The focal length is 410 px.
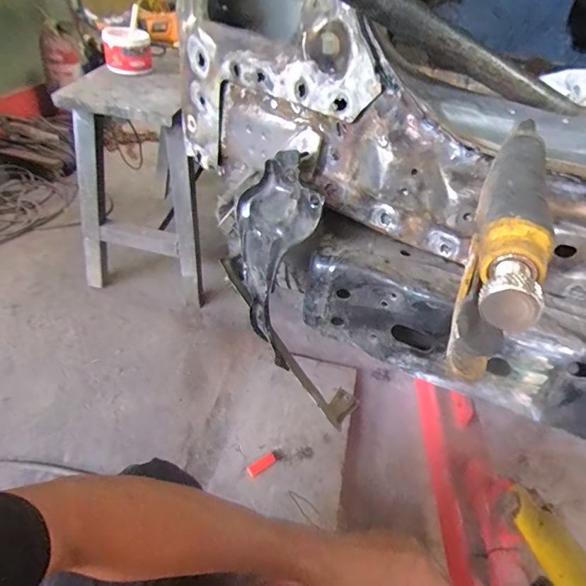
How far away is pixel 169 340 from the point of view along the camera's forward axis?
46.13 inches

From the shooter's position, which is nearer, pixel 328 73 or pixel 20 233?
pixel 328 73

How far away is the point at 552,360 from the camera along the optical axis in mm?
354

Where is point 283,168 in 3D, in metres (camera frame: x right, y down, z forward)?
(-0.009, -0.123, 0.401)

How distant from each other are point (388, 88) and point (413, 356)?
251 millimetres

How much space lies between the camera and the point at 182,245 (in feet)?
3.745

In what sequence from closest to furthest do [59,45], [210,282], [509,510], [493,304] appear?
1. [493,304]
2. [509,510]
3. [210,282]
4. [59,45]

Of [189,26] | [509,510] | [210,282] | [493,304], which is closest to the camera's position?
[493,304]

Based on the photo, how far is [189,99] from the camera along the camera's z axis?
0.479 m

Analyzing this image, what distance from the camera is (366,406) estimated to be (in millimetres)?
1078

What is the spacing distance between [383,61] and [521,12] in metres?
1.148

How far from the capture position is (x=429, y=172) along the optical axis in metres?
0.337

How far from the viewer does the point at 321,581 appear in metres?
0.353

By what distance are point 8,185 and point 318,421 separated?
146.8 cm

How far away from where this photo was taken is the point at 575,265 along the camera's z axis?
0.318 meters

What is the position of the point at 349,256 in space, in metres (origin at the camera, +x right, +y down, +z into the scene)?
(0.057, -0.037, 0.408)

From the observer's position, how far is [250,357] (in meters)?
1.176

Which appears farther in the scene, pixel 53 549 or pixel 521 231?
pixel 53 549

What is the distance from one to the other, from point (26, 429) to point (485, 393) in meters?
1.020

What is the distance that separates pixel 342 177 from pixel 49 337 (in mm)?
1063

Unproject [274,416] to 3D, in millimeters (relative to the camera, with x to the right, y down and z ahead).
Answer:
(-45, 306, 1006)

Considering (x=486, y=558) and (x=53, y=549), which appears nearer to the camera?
(x=53, y=549)

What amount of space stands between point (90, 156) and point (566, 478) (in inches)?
55.52
